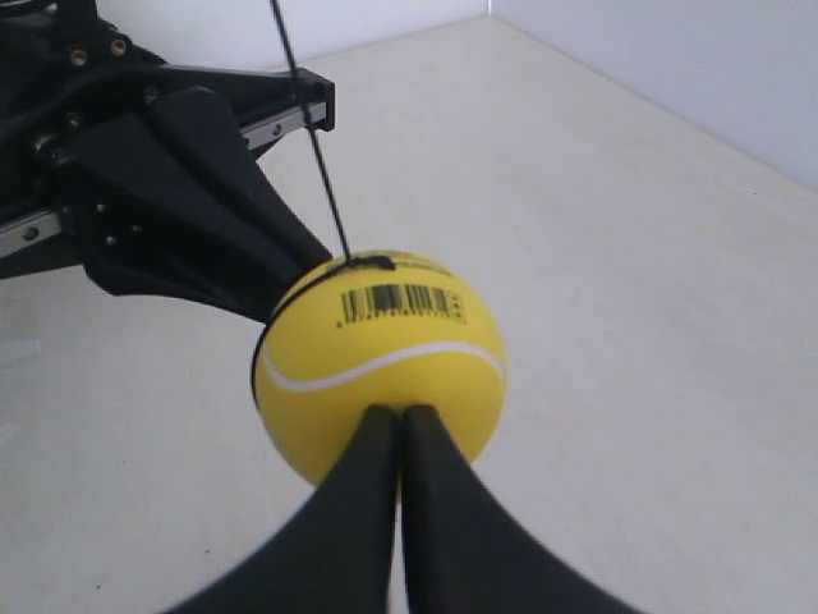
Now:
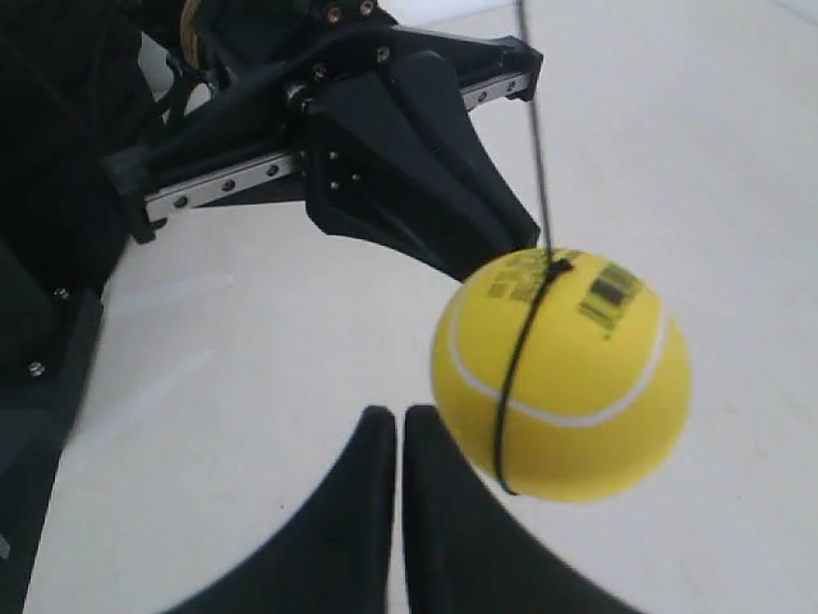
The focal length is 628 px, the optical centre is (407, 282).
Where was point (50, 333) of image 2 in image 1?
out of view
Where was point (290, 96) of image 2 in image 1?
[38, 148]
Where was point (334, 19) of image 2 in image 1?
[79, 62]
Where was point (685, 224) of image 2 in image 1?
[493, 248]
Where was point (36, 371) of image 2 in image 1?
out of view
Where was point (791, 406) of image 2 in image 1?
[588, 404]
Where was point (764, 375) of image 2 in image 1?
[565, 379]
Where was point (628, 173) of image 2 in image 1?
[442, 204]
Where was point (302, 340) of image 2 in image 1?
[118, 400]
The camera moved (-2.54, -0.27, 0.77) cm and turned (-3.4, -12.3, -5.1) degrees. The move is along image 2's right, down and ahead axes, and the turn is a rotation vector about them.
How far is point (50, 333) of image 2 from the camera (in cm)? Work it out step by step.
In image 1: out of view, so can't triangulate
Estimated depth ≈ 41.6 cm
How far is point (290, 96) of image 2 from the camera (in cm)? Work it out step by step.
In image 1: (38, 148)
Lens distortion: small
Corrected for the turn = (38, 148) rotated by (3.4, 12.3, 5.1) degrees = (211, 98)
Disparity in x = 211 - 290 = -79 px
Pixels from centre = 211 - 407 = -196 px
Depth = (focal length × move right - pixels from centre × move ahead) / disparity = (628 × (-2.54) - (-196) × 0.77) / (-79) = (-1595.12 - (-150.92)) / (-79) = -1444.2 / (-79) = 18.3 cm
